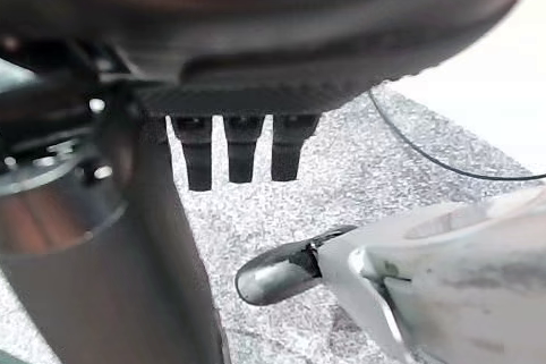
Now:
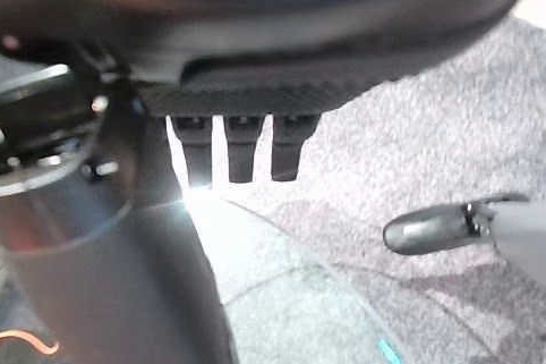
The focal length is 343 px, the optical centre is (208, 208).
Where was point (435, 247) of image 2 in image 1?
[288, 293]
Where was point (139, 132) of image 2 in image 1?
on the gripper
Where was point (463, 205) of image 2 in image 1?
[307, 243]
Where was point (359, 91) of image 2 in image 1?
on the gripper
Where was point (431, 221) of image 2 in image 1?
[280, 264]
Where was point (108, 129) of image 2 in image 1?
on the gripper
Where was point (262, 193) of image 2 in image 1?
hidden
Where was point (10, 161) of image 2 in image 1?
on the gripper
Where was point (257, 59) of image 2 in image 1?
on the gripper
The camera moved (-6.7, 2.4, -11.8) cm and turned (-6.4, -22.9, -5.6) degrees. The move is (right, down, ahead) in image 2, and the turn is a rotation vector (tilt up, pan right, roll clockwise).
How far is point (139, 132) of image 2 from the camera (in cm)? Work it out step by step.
Same point in image 1: it moves with the camera, so can't triangulate
Depth ~ 6.2 cm
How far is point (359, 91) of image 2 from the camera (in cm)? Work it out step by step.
Same point in image 1: it moves with the camera, so can't triangulate
Depth ~ 6.3 cm
